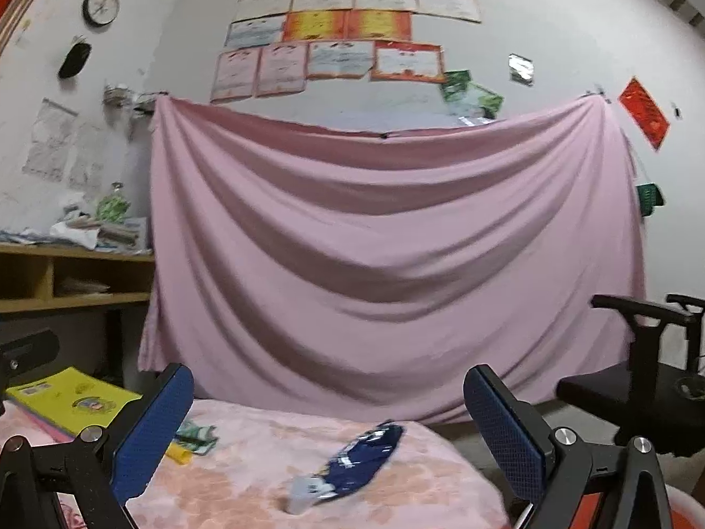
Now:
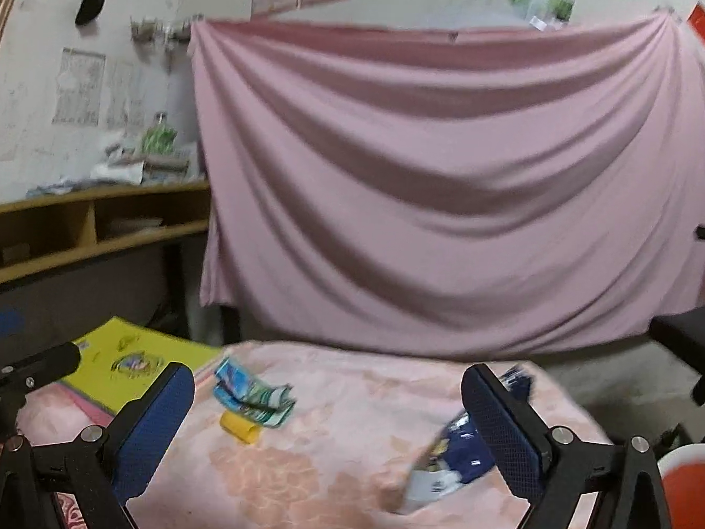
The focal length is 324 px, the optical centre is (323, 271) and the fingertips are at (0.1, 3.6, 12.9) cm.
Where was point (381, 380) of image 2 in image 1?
[283, 427]
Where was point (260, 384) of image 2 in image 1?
[192, 424]
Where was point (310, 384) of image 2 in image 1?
[229, 427]
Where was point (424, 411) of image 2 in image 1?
[314, 449]
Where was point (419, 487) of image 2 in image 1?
[298, 488]
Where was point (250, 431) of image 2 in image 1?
[183, 455]
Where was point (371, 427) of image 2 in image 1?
[274, 458]
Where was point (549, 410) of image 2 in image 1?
[421, 451]
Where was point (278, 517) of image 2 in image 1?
[202, 509]
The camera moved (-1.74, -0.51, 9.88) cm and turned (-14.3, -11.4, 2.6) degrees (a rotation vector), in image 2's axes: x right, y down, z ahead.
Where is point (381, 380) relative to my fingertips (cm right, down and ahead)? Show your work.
Match in image 1: (283, 427)
Lens distortion: too large to triangulate
Estimated depth ≈ 25.0 cm
Right of the camera ≈ 4.7 cm
Down from the camera ≈ 8.9 cm
From the fingertips = (right, down, depth) − fingertips = (4.7, 8.9, 25.0) − (0.1, 3.6, 12.9) = (4.6, 5.3, 12.1) cm
Between the fingers? no
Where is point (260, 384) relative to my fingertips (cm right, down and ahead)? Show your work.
Match in image 1: (192, 424)
Lens distortion: too large to triangulate
Estimated depth ≈ 24.0 cm
Right of the camera ≈ -4.9 cm
Down from the camera ≈ 8.9 cm
From the fingertips = (right, down, depth) − fingertips = (-4.9, 8.9, 24.0) − (0.1, 3.6, 12.9) = (-5.0, 5.3, 11.1) cm
Between the fingers? no
